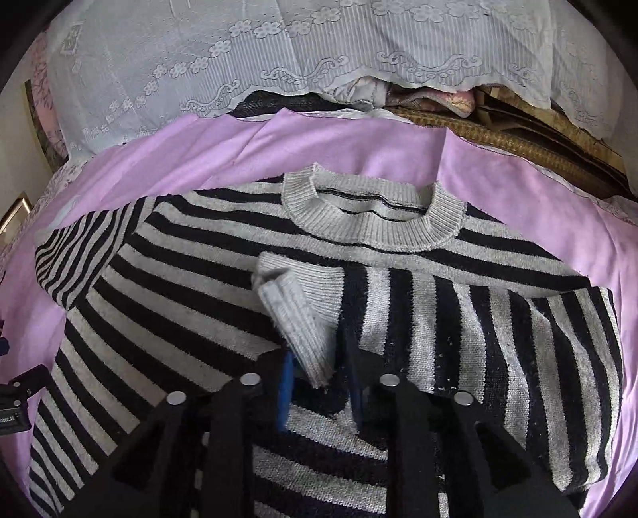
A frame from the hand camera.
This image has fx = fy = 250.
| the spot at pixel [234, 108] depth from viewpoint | 417 millimetres |
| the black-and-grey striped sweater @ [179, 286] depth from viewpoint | 161 millimetres |
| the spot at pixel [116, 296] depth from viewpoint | 154 millimetres |
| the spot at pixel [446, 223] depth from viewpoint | 176 millimetres |
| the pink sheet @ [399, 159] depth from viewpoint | 225 millimetres |
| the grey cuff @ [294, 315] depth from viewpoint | 119 millimetres |
